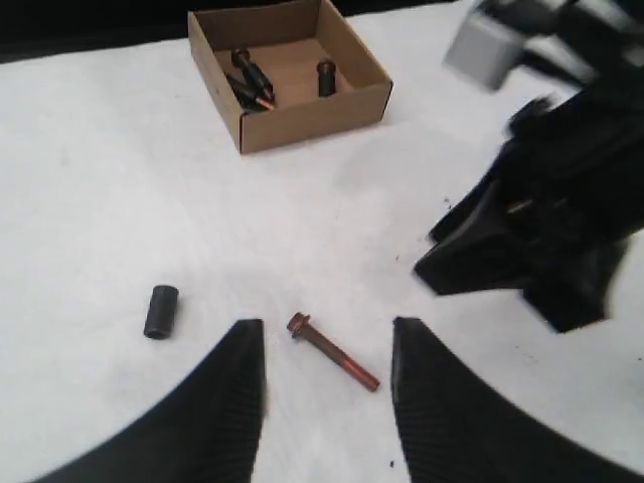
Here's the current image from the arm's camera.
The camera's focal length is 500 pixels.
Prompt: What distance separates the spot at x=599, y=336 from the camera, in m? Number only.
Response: 0.386

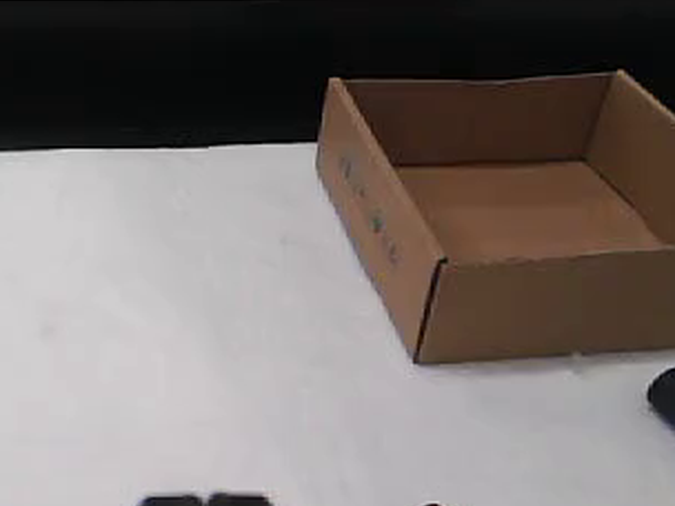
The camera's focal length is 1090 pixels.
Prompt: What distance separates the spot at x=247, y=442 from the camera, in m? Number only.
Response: 0.381

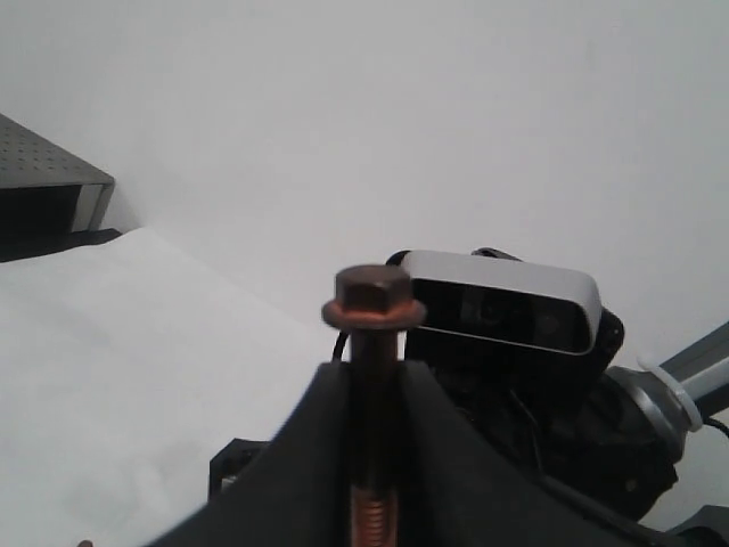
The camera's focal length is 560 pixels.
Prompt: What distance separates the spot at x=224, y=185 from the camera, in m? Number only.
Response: 0.784

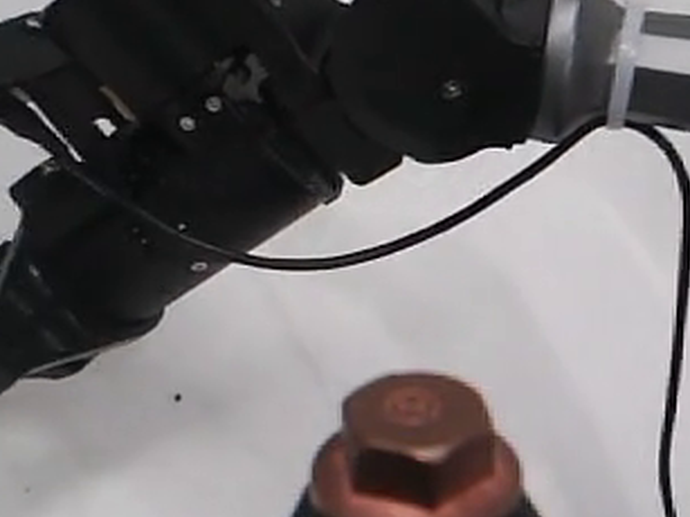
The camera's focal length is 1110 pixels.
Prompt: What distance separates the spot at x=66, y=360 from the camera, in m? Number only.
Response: 0.411

